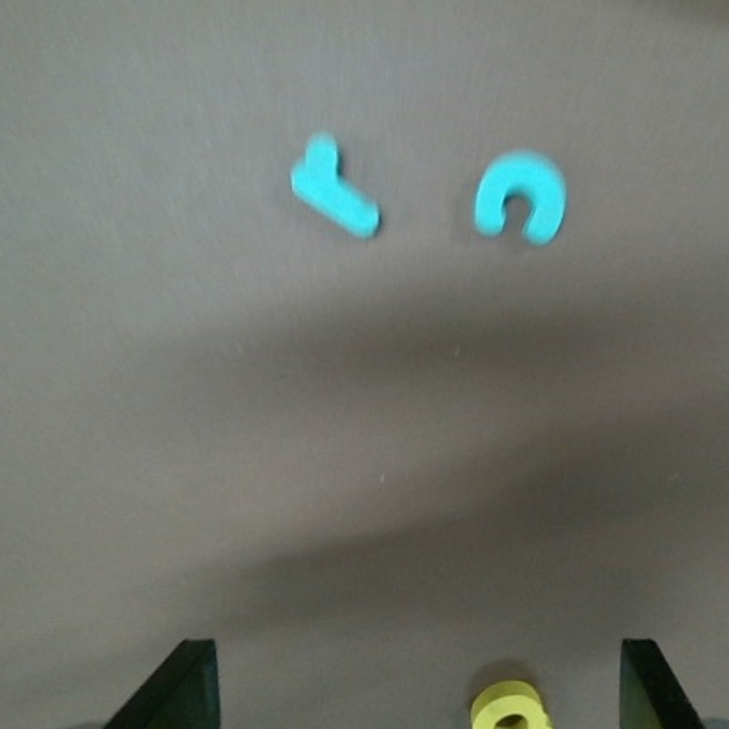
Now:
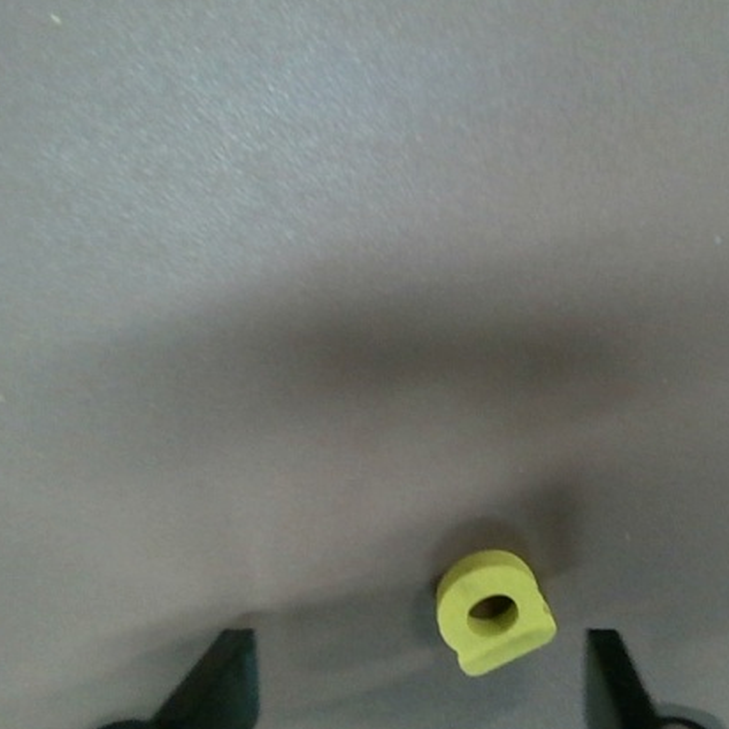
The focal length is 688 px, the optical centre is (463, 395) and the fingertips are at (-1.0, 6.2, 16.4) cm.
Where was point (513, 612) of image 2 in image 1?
[524, 724]
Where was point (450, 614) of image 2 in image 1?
[481, 726]
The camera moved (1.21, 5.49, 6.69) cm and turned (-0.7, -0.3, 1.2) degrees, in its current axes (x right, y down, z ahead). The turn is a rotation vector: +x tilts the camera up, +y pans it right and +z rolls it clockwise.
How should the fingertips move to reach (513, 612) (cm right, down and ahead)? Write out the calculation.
Same point in image 1: (524, 724)
Lens distortion: small
Without the rotation = (524, 724) rotated by (0.7, 0.3, -1.2) degrees = (534, 713)
Disparity in y = 713 - 612 = 101 px
Pixels from centre = 713 - 395 = 318 px
Depth = (focal length * move down - pixels from centre * move ahead) / disparity = (688 * 5.49 - 318 * 6.69) / 101 = (3777.12 - 2127.42) / 101 = 1649.7 / 101 = 16.3 cm
Right of the camera = (x - centre x) * depth / focal length = (513 - 463) * 16.3 / 688 = 1.2 cm
Down from the camera = (y - centre y) * depth / focal length = (612 - 395) * 16.3 / 688 = 5.1 cm
From the fingertips = (right, down, depth) - fingertips = (1.2, 5.1, 16.3) - (-1.0, 6.2, 16.4) = (2.2, -1.1, -0.1) cm
Would the fingertips close on that exact spot? maybe
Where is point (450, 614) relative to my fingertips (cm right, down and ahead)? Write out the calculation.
Same point in image 1: (481, 726)
Lens distortion: small
Without the rotation = (481, 726) rotated by (0.7, 0.3, -1.2) degrees = (491, 715)
Disparity in y = 715 - 614 = 101 px
Pixels from centre = 715 - 395 = 320 px
Depth = (focal length * move down - pixels from centre * move ahead) / disparity = (688 * 5.49 - 320 * 6.69) / 101 = (3777.12 - 2140.8) / 101 = 1636.32 / 101 = 16.2 cm
Right of the camera = (x - centre x) * depth / focal length = (450 - 463) * 16.2 / 688 = -0.3 cm
Down from the camera = (y - centre y) * depth / focal length = (614 - 395) * 16.2 / 688 = 5.2 cm
From the fingertips = (right, down, depth) - fingertips = (-0.3, 5.2, 16.2) - (-1.0, 6.2, 16.4) = (0.7, -1.0, -0.2) cm
Would the fingertips close on that exact spot? maybe
